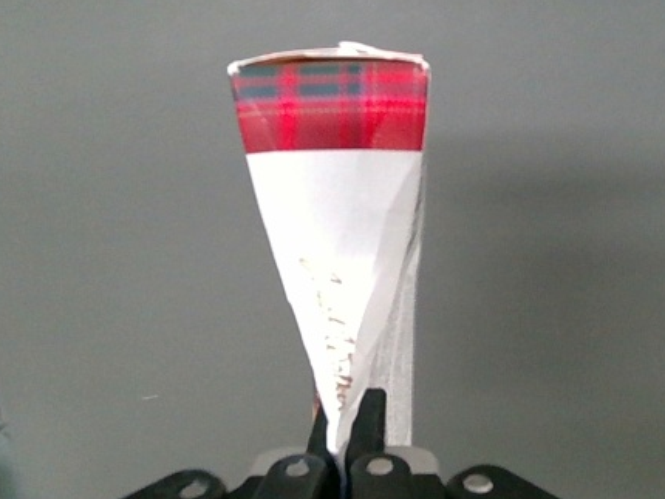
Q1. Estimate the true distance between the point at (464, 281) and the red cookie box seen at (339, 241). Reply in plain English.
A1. As the crow flies, the point at (464, 281) to the red cookie box seen at (339, 241) is 47cm.

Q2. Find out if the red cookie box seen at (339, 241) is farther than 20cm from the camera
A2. no

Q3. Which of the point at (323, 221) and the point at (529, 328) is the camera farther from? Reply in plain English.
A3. Of the point at (323, 221) and the point at (529, 328), the one farther from the camera is the point at (529, 328).

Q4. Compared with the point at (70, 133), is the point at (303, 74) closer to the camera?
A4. yes

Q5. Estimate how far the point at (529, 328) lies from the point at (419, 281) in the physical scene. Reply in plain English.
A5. Measured in 3D, the distance from the point at (419, 281) to the point at (529, 328) is 12cm.

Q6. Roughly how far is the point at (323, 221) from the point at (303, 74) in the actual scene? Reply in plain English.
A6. Taking depth into account, the point at (323, 221) and the point at (303, 74) are 3cm apart.

